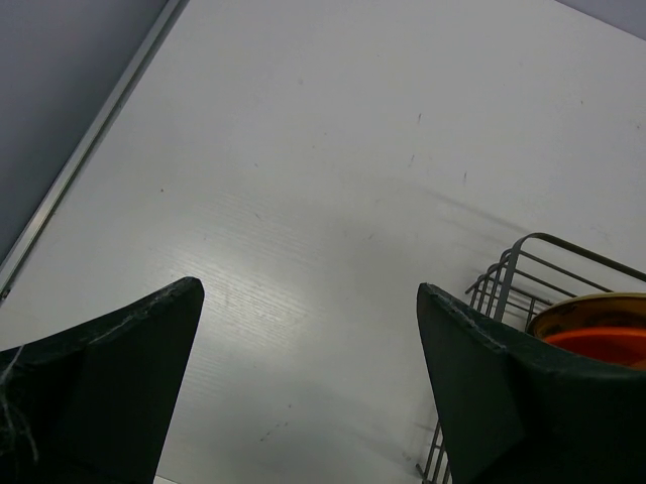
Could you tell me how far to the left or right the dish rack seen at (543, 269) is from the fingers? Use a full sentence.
The lateral offset of the dish rack seen at (543, 269) from the gripper fingertips is 9.6 inches to the right.
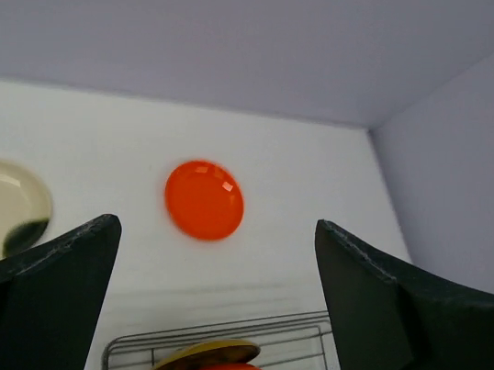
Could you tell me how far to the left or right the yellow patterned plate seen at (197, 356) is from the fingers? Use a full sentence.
The lateral offset of the yellow patterned plate seen at (197, 356) from the gripper fingertips is 1.2 inches to the left.
